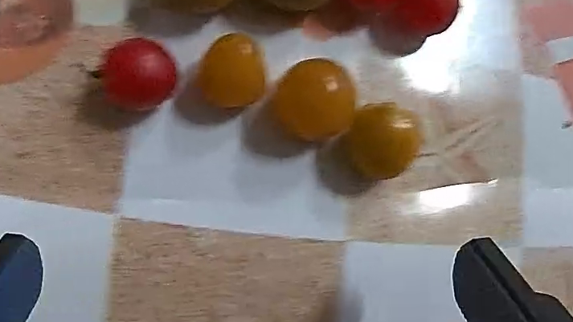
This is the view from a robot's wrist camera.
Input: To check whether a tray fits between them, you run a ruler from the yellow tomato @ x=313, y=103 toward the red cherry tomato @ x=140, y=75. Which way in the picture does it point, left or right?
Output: left
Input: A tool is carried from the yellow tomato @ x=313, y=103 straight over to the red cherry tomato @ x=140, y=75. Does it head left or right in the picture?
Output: left
